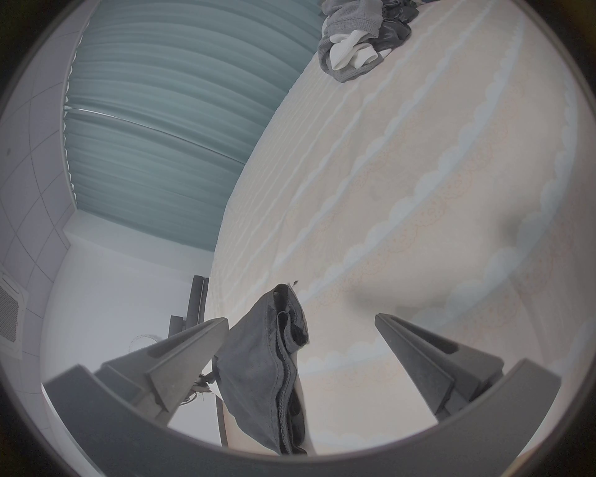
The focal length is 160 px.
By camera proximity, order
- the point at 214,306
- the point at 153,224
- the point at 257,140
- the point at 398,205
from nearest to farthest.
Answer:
the point at 398,205, the point at 214,306, the point at 257,140, the point at 153,224

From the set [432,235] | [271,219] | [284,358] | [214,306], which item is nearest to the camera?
[432,235]

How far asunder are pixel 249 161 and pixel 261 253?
3.185ft

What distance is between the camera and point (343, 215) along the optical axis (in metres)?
0.17

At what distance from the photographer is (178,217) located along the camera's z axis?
1.86 metres

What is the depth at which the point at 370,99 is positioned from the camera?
0.17m

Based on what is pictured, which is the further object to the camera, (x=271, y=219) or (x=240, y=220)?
(x=240, y=220)

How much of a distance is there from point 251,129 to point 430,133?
5.178ft

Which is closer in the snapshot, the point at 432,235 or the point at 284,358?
the point at 432,235

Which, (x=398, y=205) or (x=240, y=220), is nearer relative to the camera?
(x=398, y=205)

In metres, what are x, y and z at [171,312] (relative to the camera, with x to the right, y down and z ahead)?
(-1.829, 1.073, 1.837)

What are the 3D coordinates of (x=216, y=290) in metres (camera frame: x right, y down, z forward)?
(-0.371, 0.236, 0.668)

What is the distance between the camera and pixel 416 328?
2.41 inches

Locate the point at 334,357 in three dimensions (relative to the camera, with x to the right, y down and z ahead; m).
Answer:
(0.033, 0.107, 0.123)

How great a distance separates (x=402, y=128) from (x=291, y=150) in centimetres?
28.6

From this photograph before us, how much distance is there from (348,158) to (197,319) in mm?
2505

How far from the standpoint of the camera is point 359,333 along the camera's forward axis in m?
0.11

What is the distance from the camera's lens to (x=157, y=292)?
1846 mm

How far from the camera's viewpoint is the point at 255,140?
136.2 cm

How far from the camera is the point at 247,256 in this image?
405 mm

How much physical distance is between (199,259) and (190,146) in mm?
1684

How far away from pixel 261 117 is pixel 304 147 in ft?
4.30

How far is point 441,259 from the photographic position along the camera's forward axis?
0.08m
